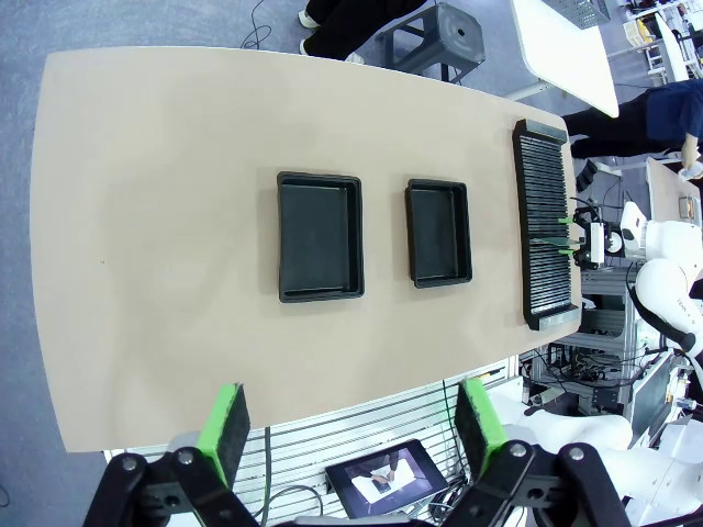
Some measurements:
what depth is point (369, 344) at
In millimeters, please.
Roughly 664 mm.
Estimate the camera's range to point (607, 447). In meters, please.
About 0.659 m from the camera.
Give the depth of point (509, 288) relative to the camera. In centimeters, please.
82.6 cm from the camera.
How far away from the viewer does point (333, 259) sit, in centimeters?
62.9 cm or so.
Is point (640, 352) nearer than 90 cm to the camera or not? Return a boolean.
false
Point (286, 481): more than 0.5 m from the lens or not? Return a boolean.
true
